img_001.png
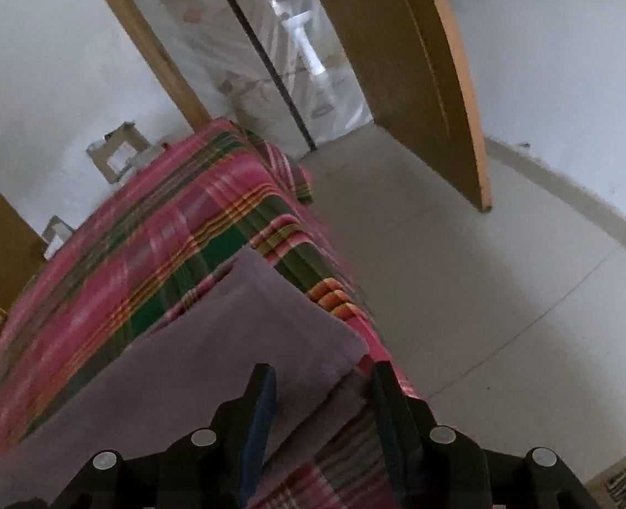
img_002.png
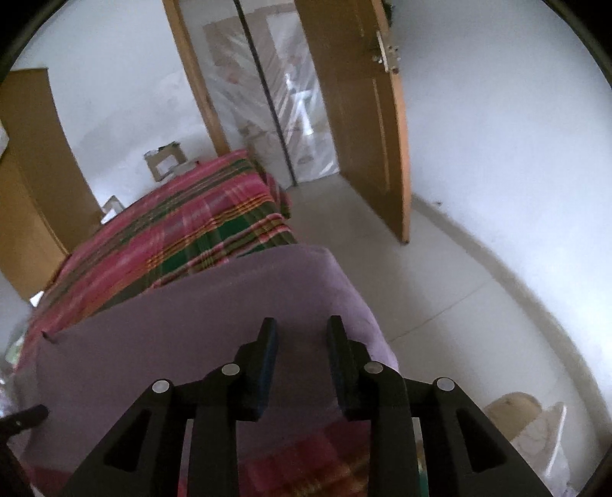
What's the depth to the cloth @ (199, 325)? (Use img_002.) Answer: 138 millimeters.
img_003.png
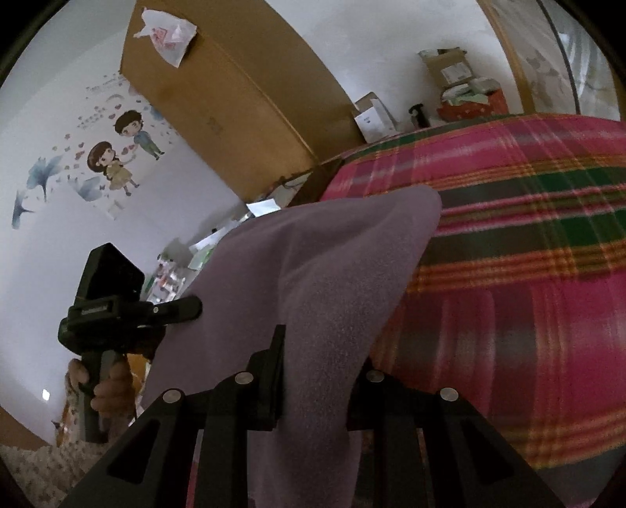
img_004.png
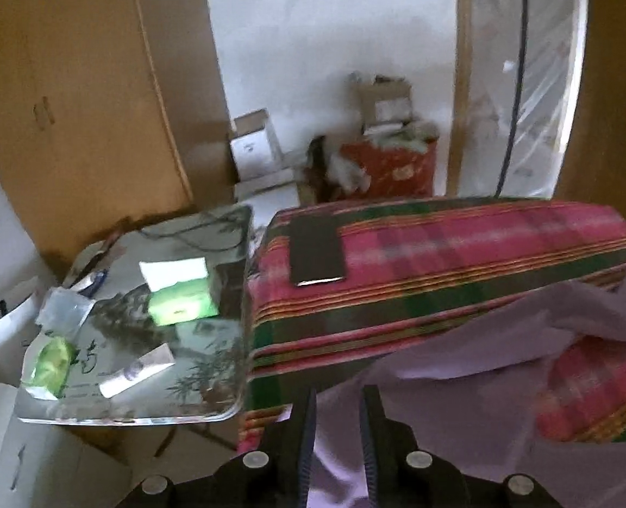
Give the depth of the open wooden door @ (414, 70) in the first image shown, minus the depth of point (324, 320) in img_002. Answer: 868 millimeters.
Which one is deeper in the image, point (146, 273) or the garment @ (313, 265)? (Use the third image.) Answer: Point (146, 273).
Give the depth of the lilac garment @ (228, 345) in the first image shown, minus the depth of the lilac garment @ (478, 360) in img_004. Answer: -141 millimeters.
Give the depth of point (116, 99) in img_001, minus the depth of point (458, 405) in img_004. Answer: 878 millimeters.
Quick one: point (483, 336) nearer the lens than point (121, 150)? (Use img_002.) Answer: Yes.
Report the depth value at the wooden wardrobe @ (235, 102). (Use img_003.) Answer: 868 millimeters.
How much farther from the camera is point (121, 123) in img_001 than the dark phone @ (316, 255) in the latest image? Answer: 733 millimeters.
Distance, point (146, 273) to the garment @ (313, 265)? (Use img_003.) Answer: 1507 millimeters.
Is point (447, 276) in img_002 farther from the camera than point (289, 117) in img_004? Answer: No.
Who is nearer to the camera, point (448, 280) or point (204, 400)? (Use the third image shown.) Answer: Point (204, 400).
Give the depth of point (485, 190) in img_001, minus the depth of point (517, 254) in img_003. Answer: 889 millimeters.
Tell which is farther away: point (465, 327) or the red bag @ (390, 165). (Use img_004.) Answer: The red bag @ (390, 165).
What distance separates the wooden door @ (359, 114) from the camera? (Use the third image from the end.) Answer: 996 millimeters.
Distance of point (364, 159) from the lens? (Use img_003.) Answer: 423 millimeters.
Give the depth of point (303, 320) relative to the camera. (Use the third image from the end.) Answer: 135 millimeters.
